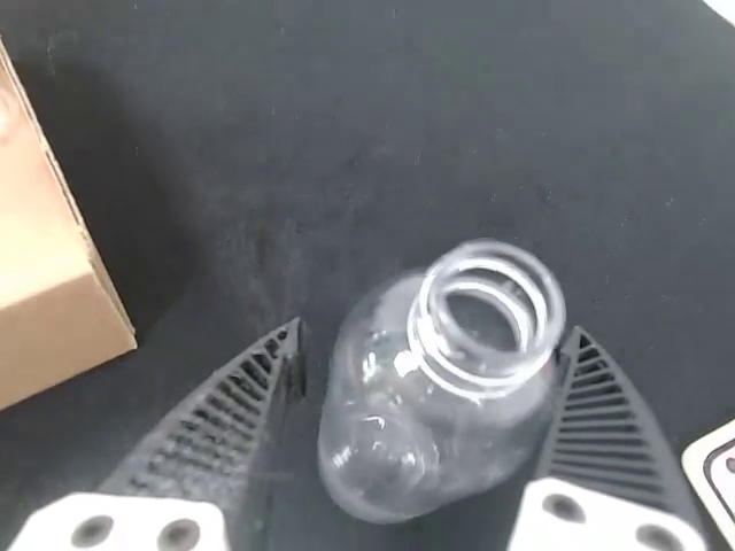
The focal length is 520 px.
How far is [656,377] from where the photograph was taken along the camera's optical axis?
18.9cm

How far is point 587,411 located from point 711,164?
20.1 centimetres

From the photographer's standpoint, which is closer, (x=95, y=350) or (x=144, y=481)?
(x=144, y=481)

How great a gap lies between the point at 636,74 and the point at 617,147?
0.055 metres

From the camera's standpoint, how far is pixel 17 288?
123mm

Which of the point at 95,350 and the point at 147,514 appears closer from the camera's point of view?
the point at 147,514

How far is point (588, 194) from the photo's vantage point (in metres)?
0.226

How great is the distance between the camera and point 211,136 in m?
0.221

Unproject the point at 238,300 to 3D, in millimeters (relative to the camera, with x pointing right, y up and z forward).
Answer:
(-44, -11, 187)

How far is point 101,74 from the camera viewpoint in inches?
9.07

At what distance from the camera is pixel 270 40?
9.89 inches

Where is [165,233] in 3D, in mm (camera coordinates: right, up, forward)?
(-73, 14, 197)

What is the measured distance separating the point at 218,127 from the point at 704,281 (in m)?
0.210

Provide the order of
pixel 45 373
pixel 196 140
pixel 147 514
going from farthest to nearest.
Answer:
1. pixel 196 140
2. pixel 45 373
3. pixel 147 514

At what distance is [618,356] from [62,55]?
0.264 metres

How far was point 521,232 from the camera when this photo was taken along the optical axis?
0.214 m

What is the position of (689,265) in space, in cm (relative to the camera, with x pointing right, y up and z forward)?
(13.4, 0.2, 21.3)

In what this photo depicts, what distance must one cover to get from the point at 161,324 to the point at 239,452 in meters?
0.100

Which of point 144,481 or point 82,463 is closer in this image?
point 144,481

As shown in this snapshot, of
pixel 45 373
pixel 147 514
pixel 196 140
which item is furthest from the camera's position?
pixel 196 140

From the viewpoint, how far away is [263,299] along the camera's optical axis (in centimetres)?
18.9

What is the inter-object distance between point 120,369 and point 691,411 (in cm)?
19.6

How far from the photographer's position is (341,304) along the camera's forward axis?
191 mm
